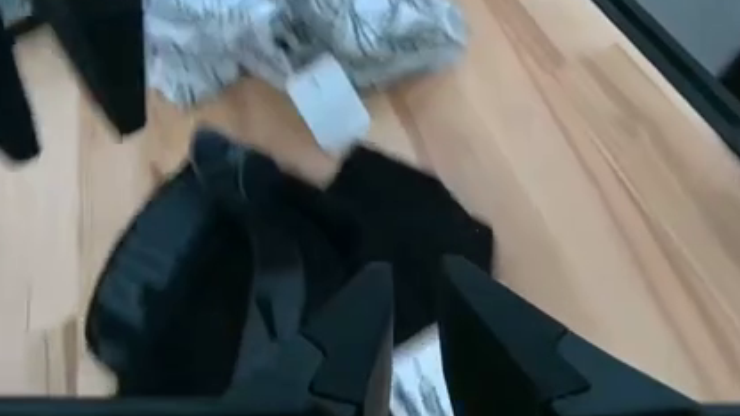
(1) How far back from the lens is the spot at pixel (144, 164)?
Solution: 39.5 cm.
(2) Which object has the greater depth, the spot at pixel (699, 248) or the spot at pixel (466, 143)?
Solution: The spot at pixel (466, 143).
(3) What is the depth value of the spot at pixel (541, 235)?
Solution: 28.6 cm.
